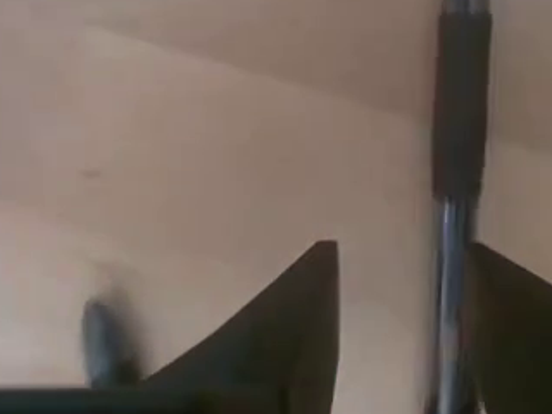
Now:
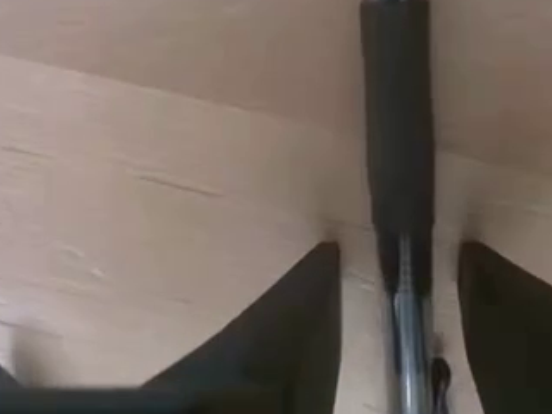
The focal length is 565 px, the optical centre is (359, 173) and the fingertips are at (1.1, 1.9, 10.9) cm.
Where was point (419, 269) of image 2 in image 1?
[467, 228]
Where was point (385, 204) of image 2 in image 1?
[442, 175]
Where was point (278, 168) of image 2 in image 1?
[354, 144]
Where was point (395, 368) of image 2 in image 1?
[436, 316]
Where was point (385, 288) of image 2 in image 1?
[434, 245]
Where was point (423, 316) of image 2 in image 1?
[464, 271]
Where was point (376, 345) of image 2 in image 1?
[421, 294]
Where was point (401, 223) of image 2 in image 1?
[457, 189]
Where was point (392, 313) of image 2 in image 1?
[438, 266]
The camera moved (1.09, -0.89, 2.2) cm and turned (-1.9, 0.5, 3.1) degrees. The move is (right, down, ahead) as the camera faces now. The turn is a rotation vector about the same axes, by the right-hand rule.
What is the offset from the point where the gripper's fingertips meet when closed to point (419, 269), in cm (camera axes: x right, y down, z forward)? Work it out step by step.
In image 1: (467, 228)
Lens distortion: small
With the camera's turn undone = (467, 228) rotated by (1.9, -0.5, -3.1) degrees = (464, 203)
Parallax in y = 203 − 269 = -66 px
Pixels from centre = 203 − 173 = 30 px
Depth = (focal length × move down − pixels from centre × move ahead) ÷ parallax = (565 × (-0.89) − 30 × 2.2) ÷ (-66) = (-502.85 − 66) ÷ (-66) = -568.85 ÷ (-66) = 8.6 cm
Right of the camera = (x − centre x) × depth ÷ focal length = (419 − 359) × 8.6 ÷ 565 = 0.9 cm
Down from the camera = (y − centre y) × depth ÷ focal length = (269 − 173) × 8.6 ÷ 565 = 1.5 cm
Offset = (right, down, depth) − fingertips = (0.9, 1.5, 8.6) − (1.1, 1.9, 10.9) = (-0.2, -0.4, -2.3) cm
Is that point where the fingertips would close? maybe
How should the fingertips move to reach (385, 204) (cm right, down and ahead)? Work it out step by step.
In image 1: (442, 175)
Lens distortion: small
With the camera's turn undone = (442, 175) rotated by (1.9, -0.5, -3.1) degrees = (436, 152)
Parallax in y = 152 − 204 = -52 px
Pixels from centre = 152 − 173 = -21 px
Depth = (focal length × move down − pixels from centre × move ahead) ÷ parallax = (565 × (-0.89) − (-21) × 2.2) ÷ (-52) = (-502.85 − (-46.2)) ÷ (-52) = -456.65 ÷ (-52) = 8.8 cm
Right of the camera = (x − centre x) × depth ÷ focal length = (385 − 359) × 8.8 ÷ 565 = 0.4 cm
Down from the camera = (y − centre y) × depth ÷ focal length = (204 − 173) × 8.8 ÷ 565 = 0.5 cm
Offset = (right, down, depth) − fingertips = (0.4, 0.5, 8.8) − (1.1, 1.9, 10.9) = (-0.7, -1.4, -2.1) cm
Is that point where the fingertips would close? no
